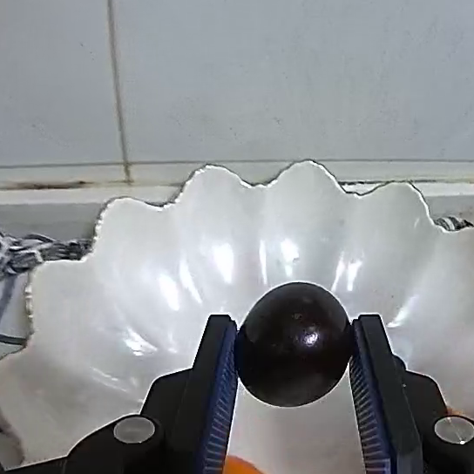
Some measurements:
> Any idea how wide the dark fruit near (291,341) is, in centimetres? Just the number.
2.5
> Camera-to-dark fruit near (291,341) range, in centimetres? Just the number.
10.7
